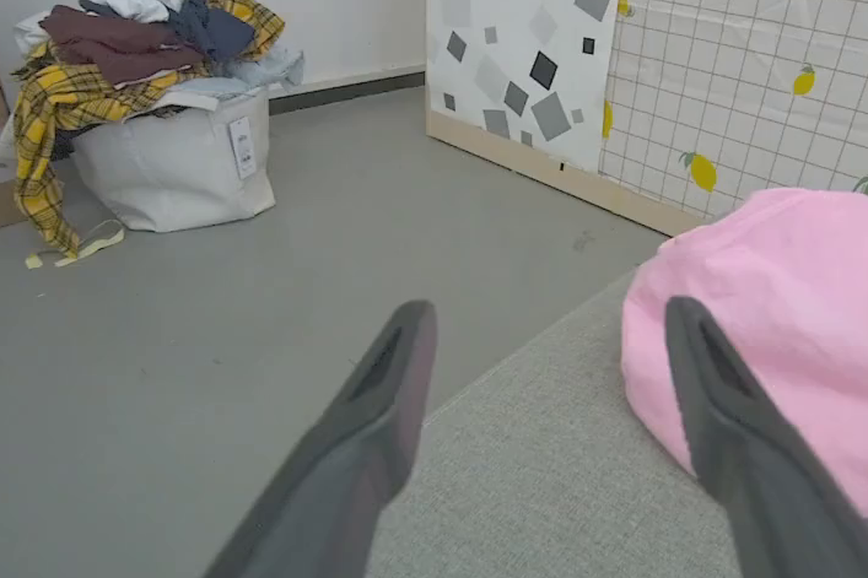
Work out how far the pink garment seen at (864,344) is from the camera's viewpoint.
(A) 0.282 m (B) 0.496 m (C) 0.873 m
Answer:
A
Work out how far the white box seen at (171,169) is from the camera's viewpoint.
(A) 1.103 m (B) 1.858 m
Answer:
A
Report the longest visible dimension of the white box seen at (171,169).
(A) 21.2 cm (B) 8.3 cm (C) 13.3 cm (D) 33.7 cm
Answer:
D
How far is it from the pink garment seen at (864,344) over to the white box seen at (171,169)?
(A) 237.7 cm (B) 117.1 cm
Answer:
B
